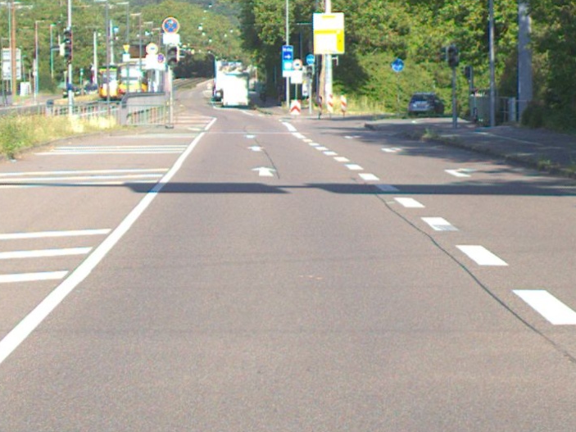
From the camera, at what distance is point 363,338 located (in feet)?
55.3

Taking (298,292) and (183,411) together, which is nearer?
(183,411)

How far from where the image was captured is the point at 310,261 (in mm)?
24109

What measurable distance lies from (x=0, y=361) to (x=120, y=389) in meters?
1.54

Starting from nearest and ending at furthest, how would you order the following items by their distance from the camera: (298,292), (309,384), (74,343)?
(309,384) < (74,343) < (298,292)

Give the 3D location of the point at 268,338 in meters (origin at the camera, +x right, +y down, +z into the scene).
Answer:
(-0.12, 0.73, 16.81)

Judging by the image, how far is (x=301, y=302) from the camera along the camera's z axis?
19.7 metres

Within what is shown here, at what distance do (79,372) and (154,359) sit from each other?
802mm

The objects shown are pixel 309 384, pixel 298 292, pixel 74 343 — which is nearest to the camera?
pixel 309 384

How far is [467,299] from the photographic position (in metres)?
20.1

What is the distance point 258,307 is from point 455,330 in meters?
2.17

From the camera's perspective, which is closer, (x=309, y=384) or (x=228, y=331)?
(x=309, y=384)

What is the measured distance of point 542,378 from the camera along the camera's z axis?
1476cm

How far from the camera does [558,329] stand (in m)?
17.8

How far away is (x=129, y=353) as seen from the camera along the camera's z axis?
52.2ft

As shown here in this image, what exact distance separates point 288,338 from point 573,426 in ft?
14.4

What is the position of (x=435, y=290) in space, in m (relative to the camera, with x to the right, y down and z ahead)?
(1.09, 0.54, 20.79)

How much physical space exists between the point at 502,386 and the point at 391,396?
790 millimetres

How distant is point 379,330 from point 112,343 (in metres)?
1.89

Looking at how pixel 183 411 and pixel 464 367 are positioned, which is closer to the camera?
pixel 183 411

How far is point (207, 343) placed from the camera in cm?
1653

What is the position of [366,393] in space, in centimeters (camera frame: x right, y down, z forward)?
(39, 88, 1394)

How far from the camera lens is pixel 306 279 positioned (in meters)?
21.9
